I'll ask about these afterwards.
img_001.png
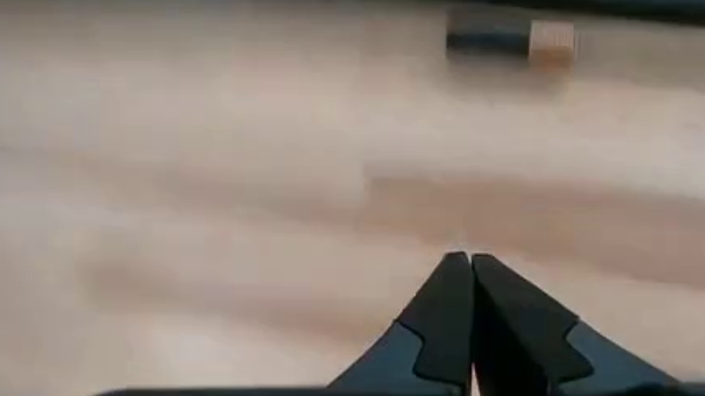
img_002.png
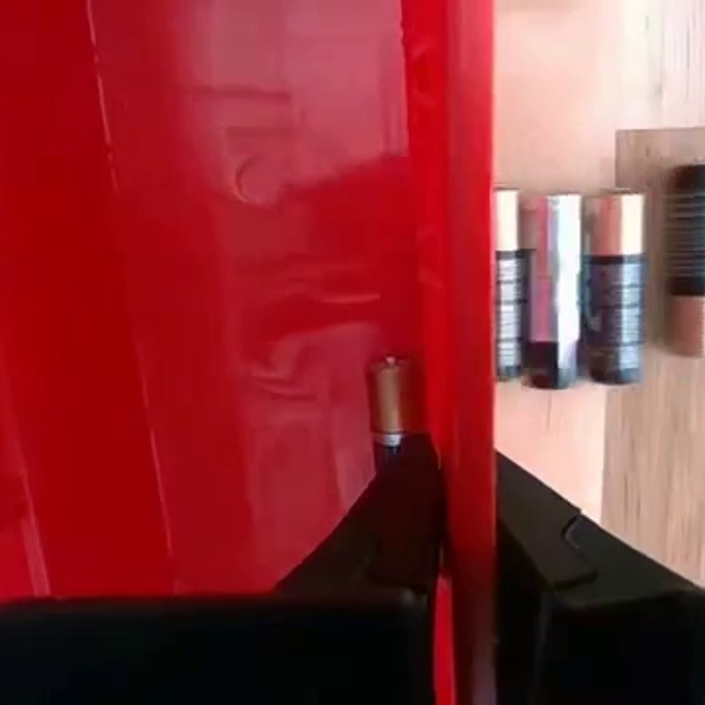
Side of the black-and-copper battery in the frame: right.
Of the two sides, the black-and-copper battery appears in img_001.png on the right.
